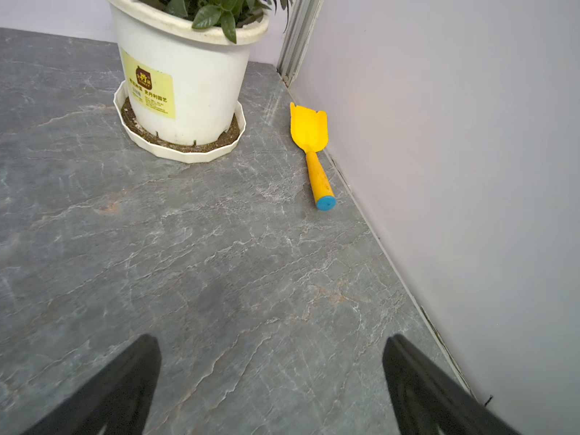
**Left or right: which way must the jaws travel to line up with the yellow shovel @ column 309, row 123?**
right

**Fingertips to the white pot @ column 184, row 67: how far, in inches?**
9.4 inches

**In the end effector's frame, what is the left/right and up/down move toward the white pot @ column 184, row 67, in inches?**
left 3.3 inches / up 3.9 inches

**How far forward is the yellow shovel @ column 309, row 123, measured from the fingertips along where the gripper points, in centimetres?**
36.3 centimetres

